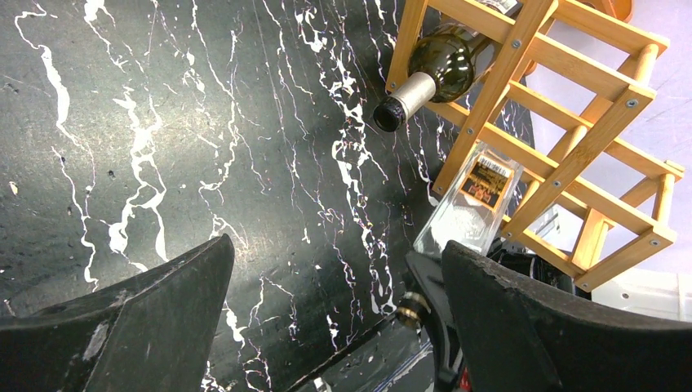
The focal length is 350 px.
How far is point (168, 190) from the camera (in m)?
0.267
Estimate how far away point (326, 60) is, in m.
0.369
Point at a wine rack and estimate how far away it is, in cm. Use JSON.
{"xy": [594, 126], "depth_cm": 30.5}
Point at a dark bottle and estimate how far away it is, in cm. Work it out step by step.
Position in the image: (450, 60)
Endpoints: (408, 61), (454, 100)
Apparent size = sqrt((454 - 408)**2 + (100 - 61)**2) = 60 px
Physical size ~ 6.2 cm
Distance = focal length * physical size / apparent size = 350 * 6.2 / 60 = 36.2 cm
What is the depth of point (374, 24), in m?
0.418
